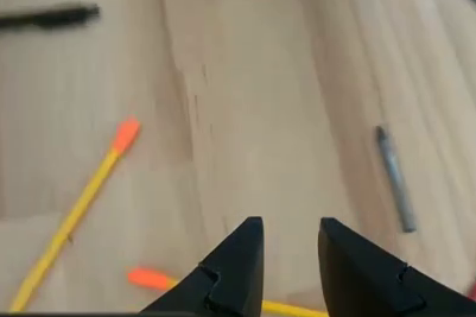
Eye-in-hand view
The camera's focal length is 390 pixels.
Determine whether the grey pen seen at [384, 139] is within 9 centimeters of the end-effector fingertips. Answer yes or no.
no
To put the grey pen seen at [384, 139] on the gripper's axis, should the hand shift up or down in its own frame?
down
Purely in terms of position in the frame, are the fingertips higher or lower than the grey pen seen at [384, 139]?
lower
